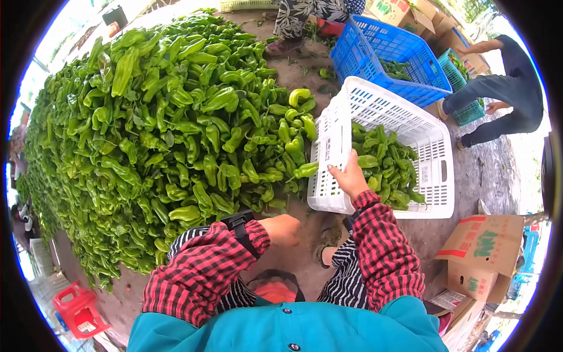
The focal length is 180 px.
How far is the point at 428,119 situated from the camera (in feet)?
1.784

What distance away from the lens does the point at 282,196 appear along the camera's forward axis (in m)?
0.714

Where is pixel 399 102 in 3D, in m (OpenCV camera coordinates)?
(0.432, -0.275, 0.516)

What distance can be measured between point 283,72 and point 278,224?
2.483 feet

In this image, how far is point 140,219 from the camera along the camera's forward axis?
568 millimetres

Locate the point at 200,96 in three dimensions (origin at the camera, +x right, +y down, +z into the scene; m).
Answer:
(-0.266, -0.264, 0.508)

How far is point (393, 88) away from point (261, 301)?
2.765 ft

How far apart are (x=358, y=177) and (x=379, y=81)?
17.84 inches

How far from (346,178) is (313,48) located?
2.897 ft

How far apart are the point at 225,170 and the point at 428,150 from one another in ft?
3.070

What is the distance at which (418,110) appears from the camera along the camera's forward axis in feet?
1.742

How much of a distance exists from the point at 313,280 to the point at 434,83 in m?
1.266

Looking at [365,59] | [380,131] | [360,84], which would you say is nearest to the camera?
[360,84]

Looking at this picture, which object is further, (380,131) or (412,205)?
(412,205)

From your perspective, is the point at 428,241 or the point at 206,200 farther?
the point at 428,241

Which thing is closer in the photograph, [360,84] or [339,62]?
[360,84]

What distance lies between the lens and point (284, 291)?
0.580m

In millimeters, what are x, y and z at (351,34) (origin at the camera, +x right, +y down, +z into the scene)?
(310, -631, 564)

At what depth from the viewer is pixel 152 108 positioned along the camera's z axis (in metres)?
0.484

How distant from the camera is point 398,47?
70.9 centimetres

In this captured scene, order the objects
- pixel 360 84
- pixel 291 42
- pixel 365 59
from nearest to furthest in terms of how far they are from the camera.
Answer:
pixel 360 84, pixel 365 59, pixel 291 42

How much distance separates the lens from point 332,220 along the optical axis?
0.716 m

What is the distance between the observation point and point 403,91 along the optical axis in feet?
1.909
